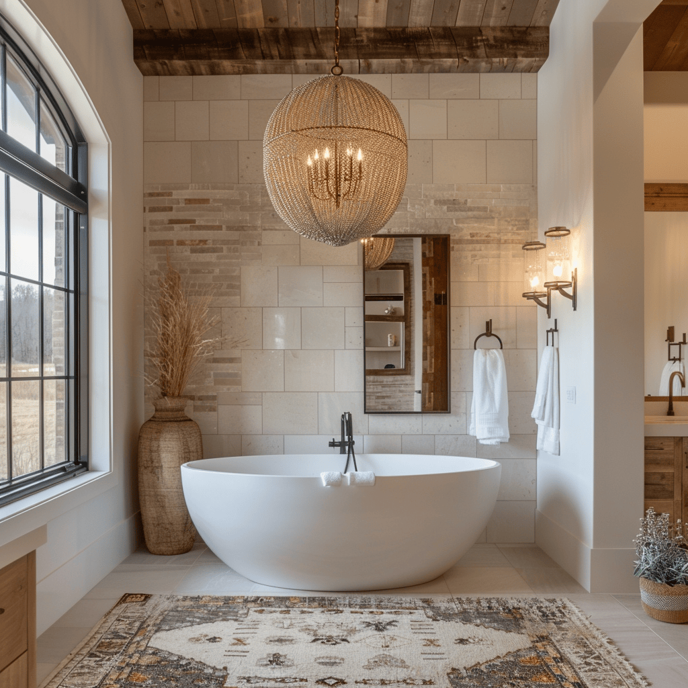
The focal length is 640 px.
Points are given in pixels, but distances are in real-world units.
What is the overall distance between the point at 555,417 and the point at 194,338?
7.65 feet

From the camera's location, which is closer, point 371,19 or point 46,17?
point 46,17

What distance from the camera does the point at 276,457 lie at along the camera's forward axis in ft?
13.9

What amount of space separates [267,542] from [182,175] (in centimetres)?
261

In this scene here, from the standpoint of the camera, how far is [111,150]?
3.78 metres

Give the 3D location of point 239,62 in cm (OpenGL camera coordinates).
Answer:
(-71, 191, -432)

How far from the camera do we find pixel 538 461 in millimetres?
4367

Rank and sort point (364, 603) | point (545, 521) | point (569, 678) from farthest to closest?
point (545, 521), point (364, 603), point (569, 678)

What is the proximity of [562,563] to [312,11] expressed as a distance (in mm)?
3810

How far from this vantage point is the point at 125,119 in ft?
13.3

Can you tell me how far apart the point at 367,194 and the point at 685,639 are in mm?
2433

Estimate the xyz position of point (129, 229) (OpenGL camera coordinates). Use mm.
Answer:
(-1398, 746, -4141)

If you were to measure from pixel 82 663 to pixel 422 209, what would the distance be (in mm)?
3329

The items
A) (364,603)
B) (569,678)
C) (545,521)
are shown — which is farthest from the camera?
(545,521)

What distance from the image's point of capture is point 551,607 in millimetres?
3182

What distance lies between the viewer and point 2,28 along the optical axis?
112 inches

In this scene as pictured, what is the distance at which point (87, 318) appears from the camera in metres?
3.72

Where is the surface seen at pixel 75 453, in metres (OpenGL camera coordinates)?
(-1.53, -0.62, -3.62)

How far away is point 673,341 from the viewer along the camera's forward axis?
4254 mm

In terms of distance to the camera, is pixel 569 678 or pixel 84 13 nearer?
pixel 569 678

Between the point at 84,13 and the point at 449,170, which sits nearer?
the point at 84,13

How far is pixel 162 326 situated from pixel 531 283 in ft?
7.98

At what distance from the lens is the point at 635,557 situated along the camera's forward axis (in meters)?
3.38
